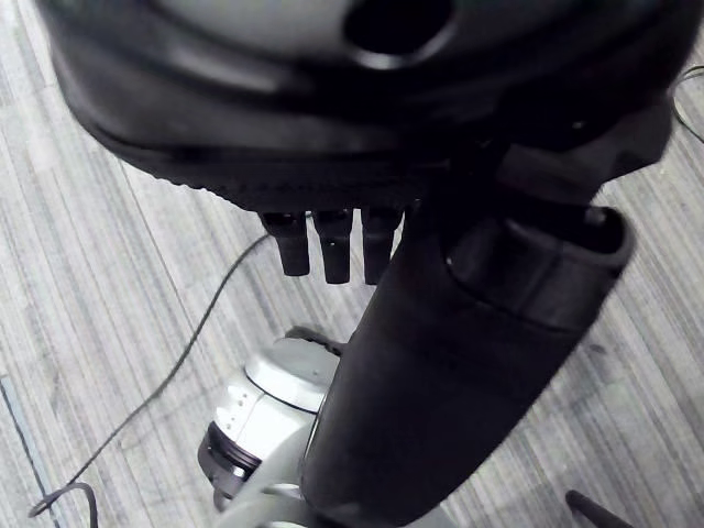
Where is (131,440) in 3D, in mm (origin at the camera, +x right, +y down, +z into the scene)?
(-415, 284, 584)

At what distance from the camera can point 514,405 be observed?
70mm

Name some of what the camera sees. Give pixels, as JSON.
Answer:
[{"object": "grey plank floor", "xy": [100, 276]}]

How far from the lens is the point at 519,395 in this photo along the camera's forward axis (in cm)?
6.9

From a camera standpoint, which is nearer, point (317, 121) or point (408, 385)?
point (317, 121)

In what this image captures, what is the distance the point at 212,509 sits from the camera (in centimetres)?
57.7

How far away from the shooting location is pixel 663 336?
650mm

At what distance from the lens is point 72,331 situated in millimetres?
607

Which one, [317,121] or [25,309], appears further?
[25,309]

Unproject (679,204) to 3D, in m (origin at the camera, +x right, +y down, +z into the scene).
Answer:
(0.627, -0.149, 0.678)

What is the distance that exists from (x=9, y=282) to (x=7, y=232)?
9.6 cm

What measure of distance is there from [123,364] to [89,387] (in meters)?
0.069

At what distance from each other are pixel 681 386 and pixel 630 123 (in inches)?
33.31

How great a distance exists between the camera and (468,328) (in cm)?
6.4

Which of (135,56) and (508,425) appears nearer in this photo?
(135,56)

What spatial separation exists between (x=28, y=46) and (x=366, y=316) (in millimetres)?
1038

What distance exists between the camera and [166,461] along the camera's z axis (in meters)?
0.583

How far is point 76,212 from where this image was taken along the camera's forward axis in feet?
2.083
